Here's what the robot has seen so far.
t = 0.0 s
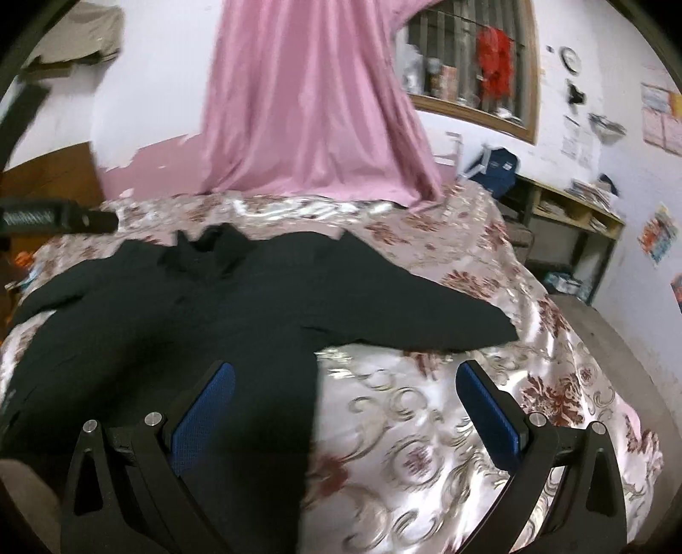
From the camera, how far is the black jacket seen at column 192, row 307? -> 0.381 metres.
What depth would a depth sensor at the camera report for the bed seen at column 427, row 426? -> 0.247 metres.
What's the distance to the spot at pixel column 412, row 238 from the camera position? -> 0.789 metres.
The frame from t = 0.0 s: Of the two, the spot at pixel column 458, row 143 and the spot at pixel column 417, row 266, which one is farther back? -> The spot at pixel column 458, row 143.
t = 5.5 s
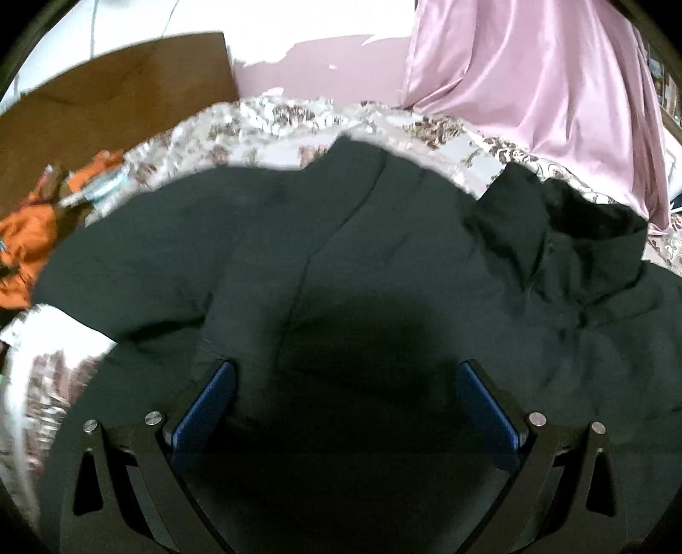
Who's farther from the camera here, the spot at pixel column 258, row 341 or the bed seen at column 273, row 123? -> The bed seen at column 273, row 123.
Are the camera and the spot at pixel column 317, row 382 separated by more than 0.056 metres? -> Yes.
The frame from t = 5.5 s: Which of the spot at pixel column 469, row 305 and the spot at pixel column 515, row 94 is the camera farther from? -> The spot at pixel column 515, row 94.
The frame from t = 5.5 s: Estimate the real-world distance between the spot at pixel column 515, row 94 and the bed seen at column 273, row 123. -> 0.814 metres.
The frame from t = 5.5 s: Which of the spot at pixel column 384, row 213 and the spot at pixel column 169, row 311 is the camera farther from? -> The spot at pixel column 384, row 213.
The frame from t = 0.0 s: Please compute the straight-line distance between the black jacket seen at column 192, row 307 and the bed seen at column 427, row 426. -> 0.385 metres.
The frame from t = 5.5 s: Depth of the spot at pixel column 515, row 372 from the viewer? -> 0.128 metres.
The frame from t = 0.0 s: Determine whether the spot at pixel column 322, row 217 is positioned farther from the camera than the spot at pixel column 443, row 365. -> Yes.
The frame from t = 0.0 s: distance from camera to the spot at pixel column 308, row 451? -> 0.194 metres.
